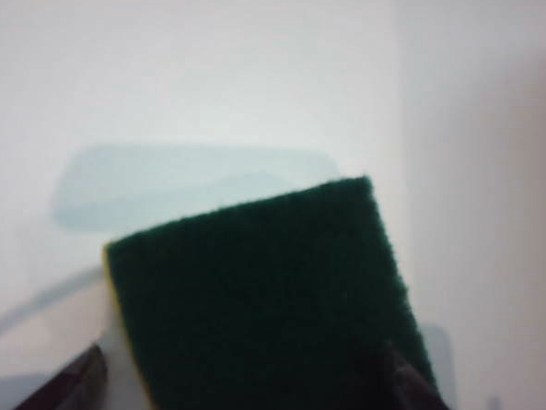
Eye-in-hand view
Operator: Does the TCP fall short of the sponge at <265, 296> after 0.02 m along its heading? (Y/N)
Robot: N.
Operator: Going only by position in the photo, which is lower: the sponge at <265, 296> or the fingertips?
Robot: The fingertips.
